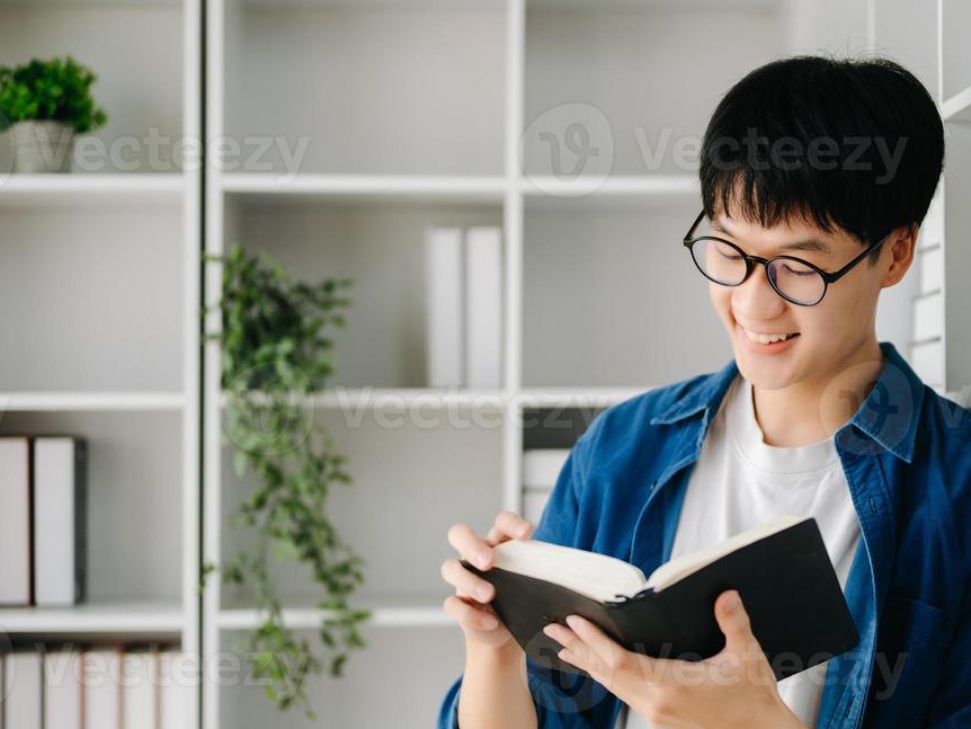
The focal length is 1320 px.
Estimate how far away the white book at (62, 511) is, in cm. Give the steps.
Endpoints: (59, 436), (59, 607)
Physical size: about 28.7 cm
Size in pixels = 607 - 436 = 171 px
Distance = focal length * physical size / size in pixels = 1320 * 28.7 / 171 = 221.5 cm
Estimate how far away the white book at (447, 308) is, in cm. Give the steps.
Endpoints: (445, 227), (444, 389)
Physical size: about 27.5 cm
Size in pixels = sqrt((445 - 444)^2 + (389 - 227)^2) = 162 px
Distance = focal length * physical size / size in pixels = 1320 * 27.5 / 162 = 224.1 cm
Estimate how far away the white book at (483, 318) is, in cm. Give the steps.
Endpoints: (484, 227), (483, 389)
Physical size: about 27.6 cm
Size in pixels = sqrt((484 - 483)^2 + (389 - 227)^2) = 162 px
Distance = focal length * physical size / size in pixels = 1320 * 27.6 / 162 = 224.9 cm
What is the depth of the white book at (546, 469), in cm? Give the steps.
Endpoints: (521, 455), (569, 455)
Physical size: about 8.1 cm
Size in pixels = 569 - 521 = 48 px
Distance = focal length * physical size / size in pixels = 1320 * 8.1 / 48 = 222.8 cm
